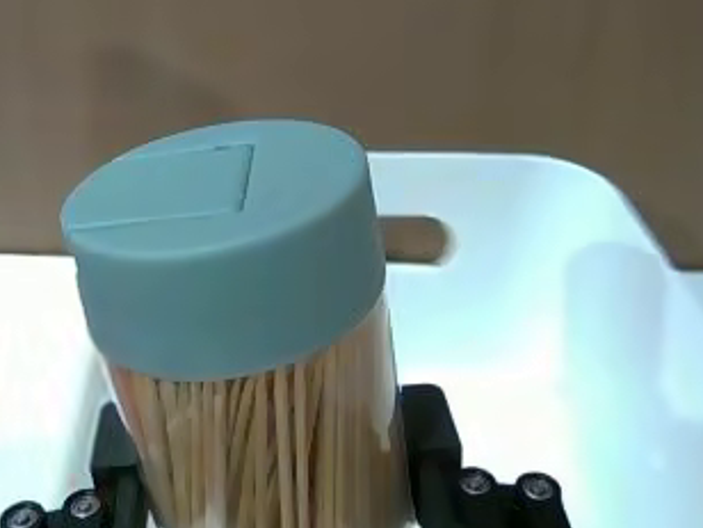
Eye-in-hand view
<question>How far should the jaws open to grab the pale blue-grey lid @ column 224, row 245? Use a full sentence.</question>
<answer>The pale blue-grey lid @ column 224, row 245 is approximately 4.1 centimetres in width.</answer>
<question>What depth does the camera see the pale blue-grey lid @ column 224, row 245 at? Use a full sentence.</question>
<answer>The distance from the camera to the pale blue-grey lid @ column 224, row 245 is 11.1 centimetres.</answer>
